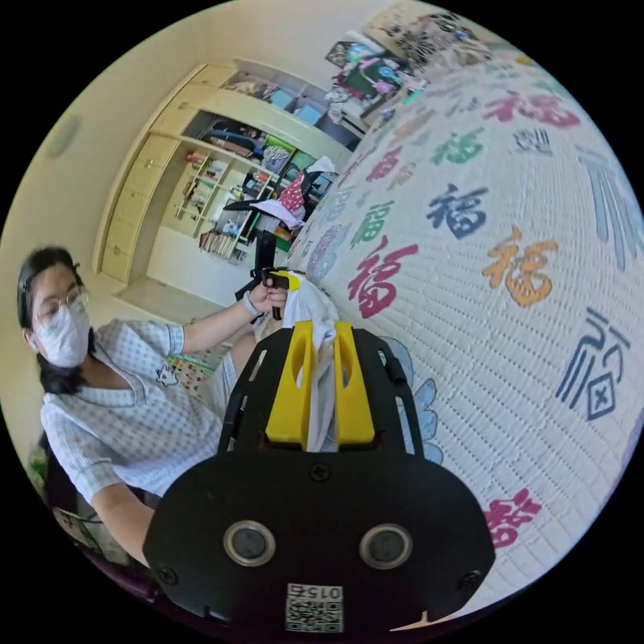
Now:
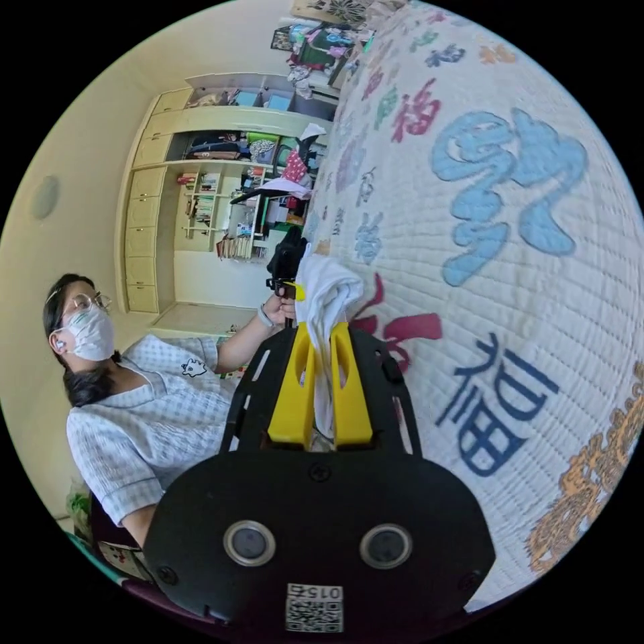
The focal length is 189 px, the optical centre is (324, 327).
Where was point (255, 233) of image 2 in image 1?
[241, 236]
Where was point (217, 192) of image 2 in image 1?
[218, 182]
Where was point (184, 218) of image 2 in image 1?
[179, 196]
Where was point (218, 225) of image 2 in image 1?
[209, 215]
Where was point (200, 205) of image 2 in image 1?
[198, 189]
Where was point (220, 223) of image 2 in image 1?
[211, 213]
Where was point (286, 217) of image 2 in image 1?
[275, 229]
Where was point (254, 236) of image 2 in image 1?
[239, 238]
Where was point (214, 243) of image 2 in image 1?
[199, 231]
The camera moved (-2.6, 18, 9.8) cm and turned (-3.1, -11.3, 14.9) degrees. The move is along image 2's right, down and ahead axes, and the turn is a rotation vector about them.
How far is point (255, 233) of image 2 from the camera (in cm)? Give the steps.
In image 1: (241, 236)
Lens distortion: too large to triangulate
Depth ~ 215.5 cm
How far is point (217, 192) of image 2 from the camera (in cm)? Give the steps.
In image 1: (218, 182)
Lens distortion: too large to triangulate
Depth ~ 203.1 cm
